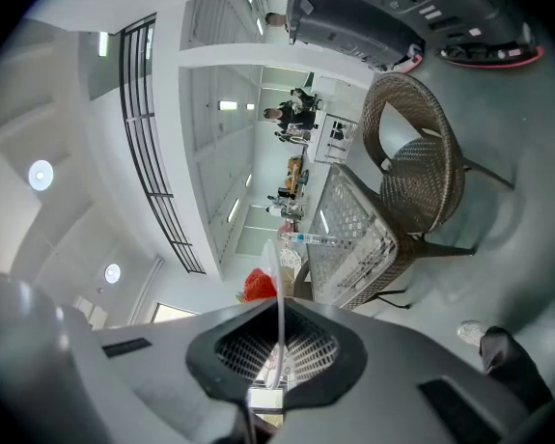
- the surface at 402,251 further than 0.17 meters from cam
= Yep
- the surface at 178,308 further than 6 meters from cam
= Nope
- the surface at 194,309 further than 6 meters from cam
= Nope
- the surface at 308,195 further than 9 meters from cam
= Nope
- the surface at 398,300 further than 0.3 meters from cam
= Yep
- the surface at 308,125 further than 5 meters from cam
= Nope
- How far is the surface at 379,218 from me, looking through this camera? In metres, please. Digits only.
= 0.32
